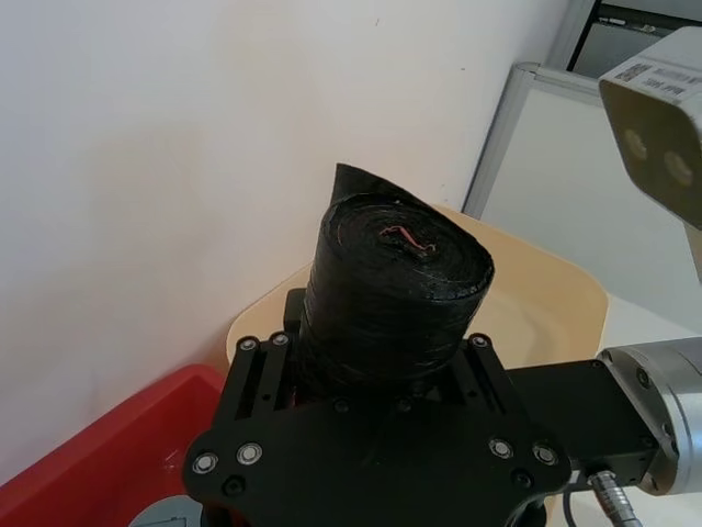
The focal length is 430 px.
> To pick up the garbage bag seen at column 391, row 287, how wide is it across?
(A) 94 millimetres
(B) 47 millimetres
B
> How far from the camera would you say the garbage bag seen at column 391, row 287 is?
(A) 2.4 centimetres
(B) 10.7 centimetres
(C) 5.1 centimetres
B
